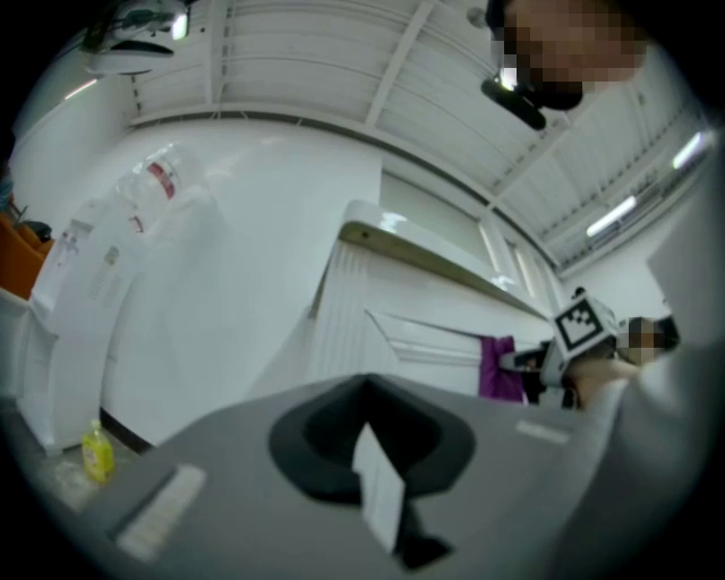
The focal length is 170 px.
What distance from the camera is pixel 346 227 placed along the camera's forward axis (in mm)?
209

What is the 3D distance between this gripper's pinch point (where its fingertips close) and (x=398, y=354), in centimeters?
9.3

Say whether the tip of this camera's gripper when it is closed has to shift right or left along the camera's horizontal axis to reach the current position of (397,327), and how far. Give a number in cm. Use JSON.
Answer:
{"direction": "right", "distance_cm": 3.4}

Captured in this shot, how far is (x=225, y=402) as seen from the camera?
39.9 cm

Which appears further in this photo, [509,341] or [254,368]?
[254,368]

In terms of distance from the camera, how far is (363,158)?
4.444 feet

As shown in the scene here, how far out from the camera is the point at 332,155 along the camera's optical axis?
1.20 meters

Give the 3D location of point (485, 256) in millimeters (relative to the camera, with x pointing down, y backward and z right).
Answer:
(-378, -1702, 1408)

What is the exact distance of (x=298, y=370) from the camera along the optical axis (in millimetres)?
531

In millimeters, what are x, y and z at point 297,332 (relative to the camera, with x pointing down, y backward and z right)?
(157, -585, -240)

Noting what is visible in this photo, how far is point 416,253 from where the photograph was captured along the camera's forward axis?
239 millimetres

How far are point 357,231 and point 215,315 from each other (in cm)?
61.9

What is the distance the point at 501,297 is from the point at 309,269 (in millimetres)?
675

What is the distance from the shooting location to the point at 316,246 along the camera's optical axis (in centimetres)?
77.5

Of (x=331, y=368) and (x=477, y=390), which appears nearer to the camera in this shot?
(x=331, y=368)

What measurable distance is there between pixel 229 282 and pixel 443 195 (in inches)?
89.76

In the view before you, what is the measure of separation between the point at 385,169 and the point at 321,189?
43.49 inches

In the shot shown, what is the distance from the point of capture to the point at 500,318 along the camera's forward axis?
300 millimetres

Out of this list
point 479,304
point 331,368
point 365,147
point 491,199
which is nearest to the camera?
point 331,368

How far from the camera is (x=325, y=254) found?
0.77 meters

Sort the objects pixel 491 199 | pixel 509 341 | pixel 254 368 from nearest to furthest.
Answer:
pixel 509 341
pixel 254 368
pixel 491 199

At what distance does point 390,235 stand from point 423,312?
11.5cm

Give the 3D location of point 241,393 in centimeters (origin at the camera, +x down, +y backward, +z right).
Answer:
(34.0, -43.2, -39.5)

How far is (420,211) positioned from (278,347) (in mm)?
1652

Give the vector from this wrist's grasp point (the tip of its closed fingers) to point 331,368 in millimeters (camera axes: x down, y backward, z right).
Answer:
(26, -49, -40)

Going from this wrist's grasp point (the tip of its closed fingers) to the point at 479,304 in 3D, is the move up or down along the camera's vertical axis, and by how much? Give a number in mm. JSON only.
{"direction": "up", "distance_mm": 25}

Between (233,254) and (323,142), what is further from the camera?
(323,142)
